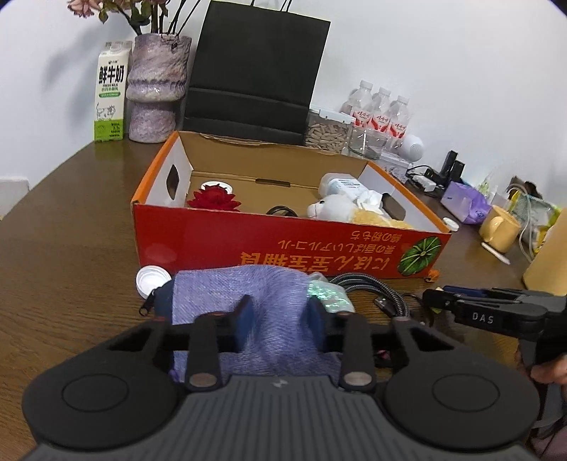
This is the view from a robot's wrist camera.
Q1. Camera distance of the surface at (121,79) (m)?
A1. 0.414 metres, roughly.

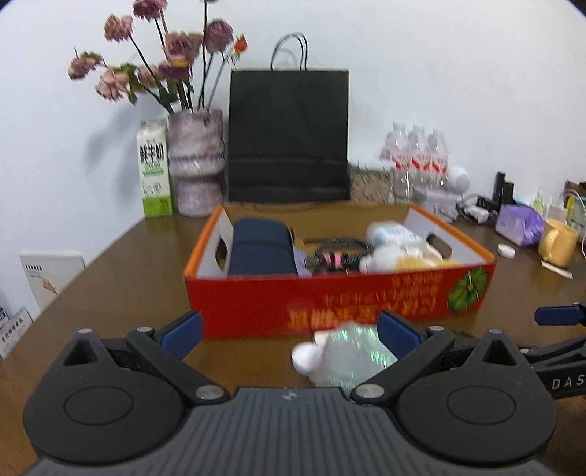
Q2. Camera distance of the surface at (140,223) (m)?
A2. 0.557 metres, roughly.

